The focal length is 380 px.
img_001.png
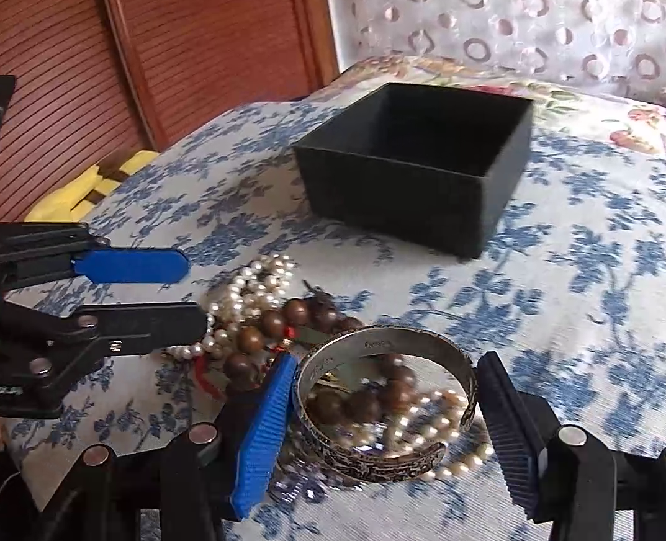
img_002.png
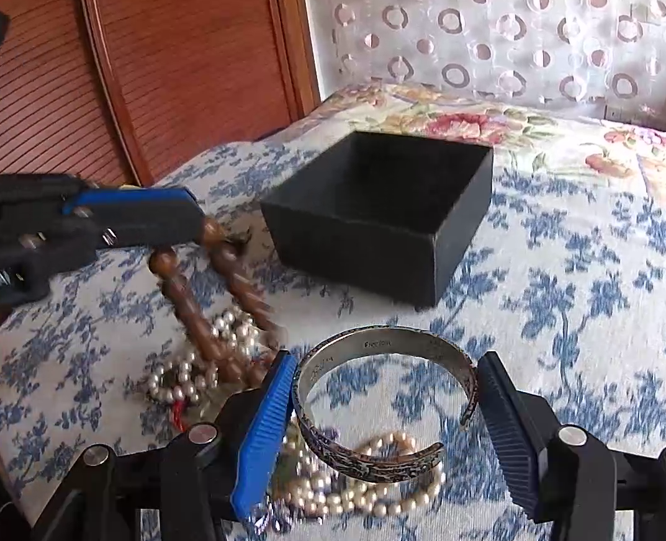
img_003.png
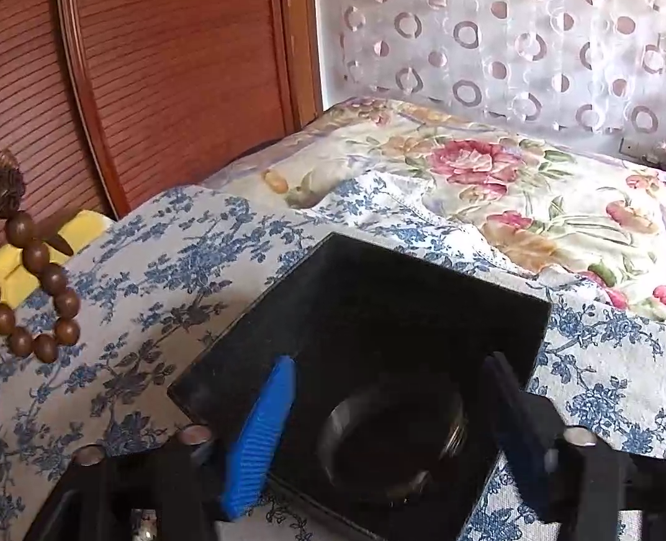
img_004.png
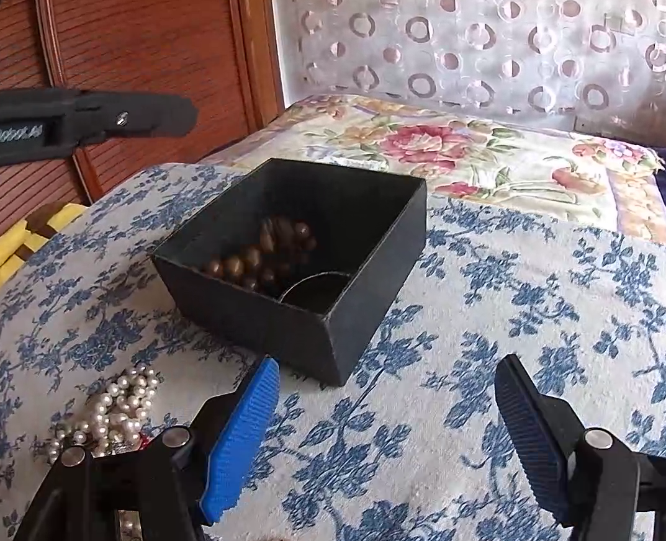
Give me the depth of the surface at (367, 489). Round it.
roughly 0.15 meters
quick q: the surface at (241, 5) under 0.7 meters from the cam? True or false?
false
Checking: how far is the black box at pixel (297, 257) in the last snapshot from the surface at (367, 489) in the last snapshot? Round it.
roughly 0.17 meters
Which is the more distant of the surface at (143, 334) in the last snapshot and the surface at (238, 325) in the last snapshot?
the surface at (143, 334) in the last snapshot
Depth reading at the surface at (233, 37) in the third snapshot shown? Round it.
roughly 0.96 meters
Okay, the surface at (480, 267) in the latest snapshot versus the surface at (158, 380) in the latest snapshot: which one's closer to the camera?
the surface at (158, 380) in the latest snapshot
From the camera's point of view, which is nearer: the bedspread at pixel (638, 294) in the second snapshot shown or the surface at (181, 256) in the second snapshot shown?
the bedspread at pixel (638, 294) in the second snapshot shown
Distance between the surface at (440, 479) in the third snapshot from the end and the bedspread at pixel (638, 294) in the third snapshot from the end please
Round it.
roughly 0.18 meters
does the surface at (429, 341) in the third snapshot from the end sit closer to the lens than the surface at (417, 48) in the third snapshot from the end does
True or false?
true
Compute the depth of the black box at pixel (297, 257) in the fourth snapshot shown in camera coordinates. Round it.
roughly 0.27 meters
